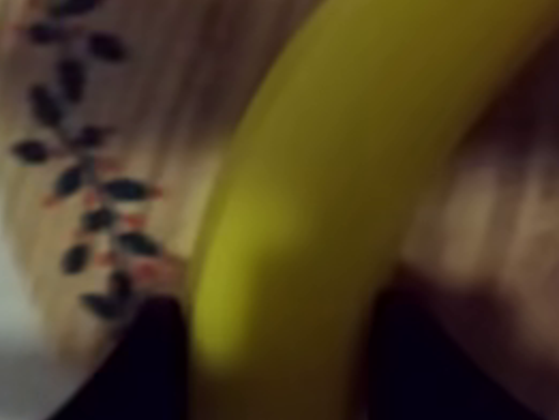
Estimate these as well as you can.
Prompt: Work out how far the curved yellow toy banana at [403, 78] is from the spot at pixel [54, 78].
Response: 7.1 centimeters.

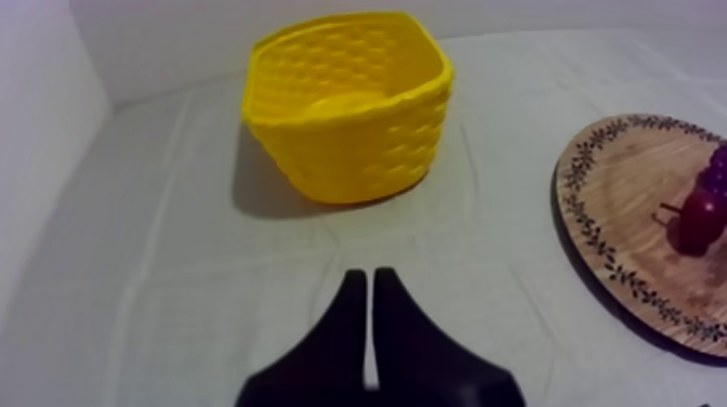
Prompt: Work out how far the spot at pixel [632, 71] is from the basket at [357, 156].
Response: 50.9 centimeters.

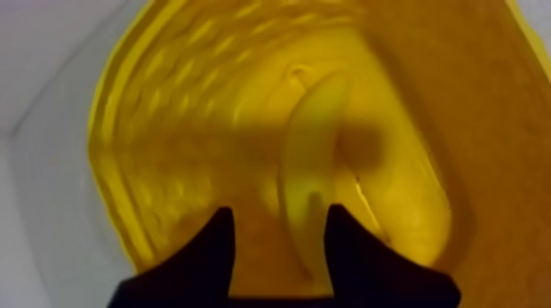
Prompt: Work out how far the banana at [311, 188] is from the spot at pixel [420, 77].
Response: 9.8 centimeters.

